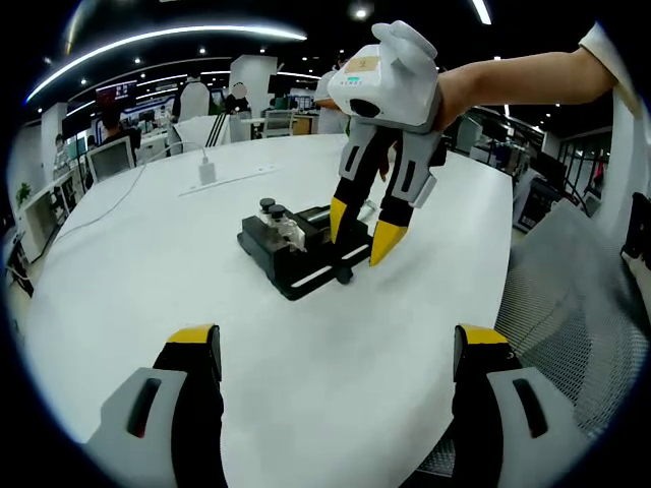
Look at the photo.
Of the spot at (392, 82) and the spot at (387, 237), the spot at (392, 82) is higher.
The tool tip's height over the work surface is 2.2 inches.
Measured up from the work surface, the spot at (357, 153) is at 5.1 inches.
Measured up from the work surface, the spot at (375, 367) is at 0.0 inches.
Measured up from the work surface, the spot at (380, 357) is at 0.0 inches.
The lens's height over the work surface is 6.6 inches.
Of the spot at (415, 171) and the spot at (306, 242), the spot at (415, 171) is higher.
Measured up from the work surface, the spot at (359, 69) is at 7.9 inches.
